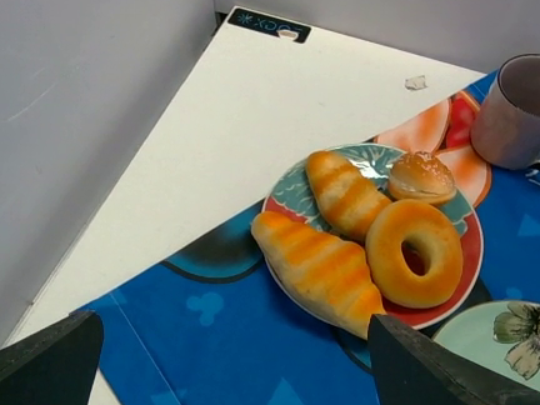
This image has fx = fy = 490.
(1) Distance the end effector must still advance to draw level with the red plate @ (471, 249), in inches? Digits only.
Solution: 9.1
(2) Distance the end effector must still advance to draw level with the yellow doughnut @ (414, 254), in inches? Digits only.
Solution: 8.1
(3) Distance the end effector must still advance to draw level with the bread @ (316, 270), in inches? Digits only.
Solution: 7.1
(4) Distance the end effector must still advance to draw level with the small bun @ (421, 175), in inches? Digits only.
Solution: 10.7
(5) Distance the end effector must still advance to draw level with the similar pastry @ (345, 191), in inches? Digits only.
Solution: 10.8
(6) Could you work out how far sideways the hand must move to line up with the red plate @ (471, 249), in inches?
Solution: 8.5 to the right
